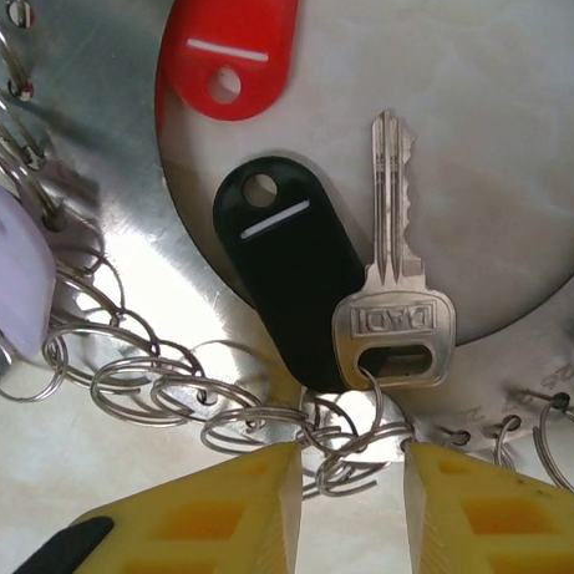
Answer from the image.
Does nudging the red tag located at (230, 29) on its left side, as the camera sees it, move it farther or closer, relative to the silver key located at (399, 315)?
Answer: Closer
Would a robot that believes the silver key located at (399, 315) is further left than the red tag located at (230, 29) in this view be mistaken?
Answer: Yes
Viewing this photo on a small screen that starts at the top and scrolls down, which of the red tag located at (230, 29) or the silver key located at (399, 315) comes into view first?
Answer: The red tag
